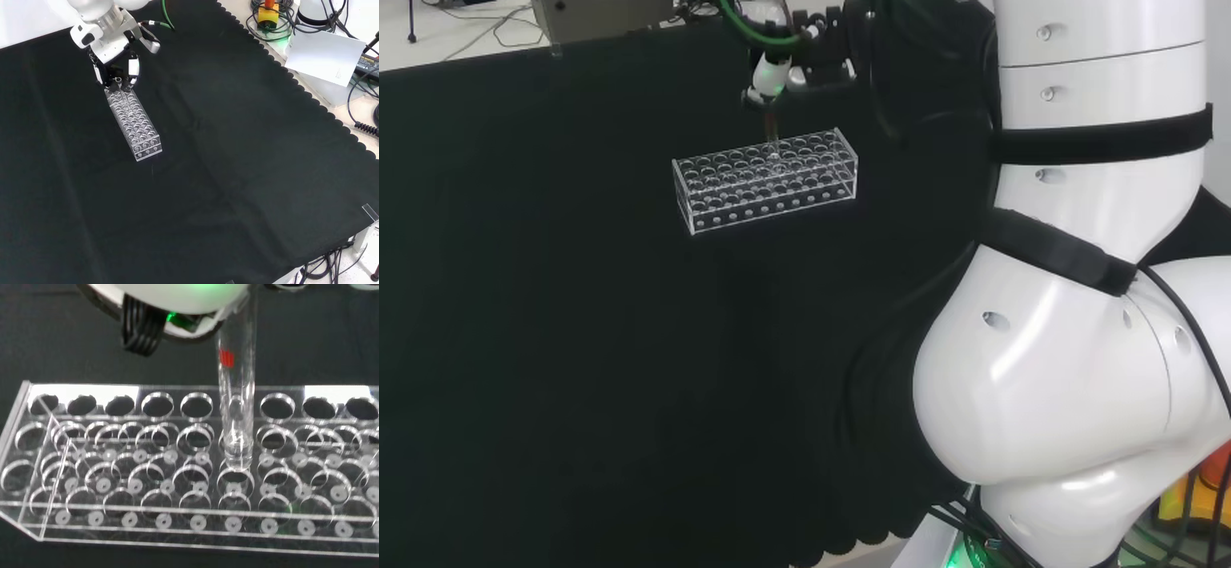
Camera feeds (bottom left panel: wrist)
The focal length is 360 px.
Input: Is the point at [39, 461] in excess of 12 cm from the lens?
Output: Yep
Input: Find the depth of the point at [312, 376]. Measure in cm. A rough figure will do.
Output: Approximately 31 cm
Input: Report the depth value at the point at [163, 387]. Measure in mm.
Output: Approximately 227 mm
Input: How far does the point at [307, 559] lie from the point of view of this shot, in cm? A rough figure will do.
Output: Approximately 23 cm
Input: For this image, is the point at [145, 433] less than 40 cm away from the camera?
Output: Yep
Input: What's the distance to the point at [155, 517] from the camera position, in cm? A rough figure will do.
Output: Approximately 25 cm
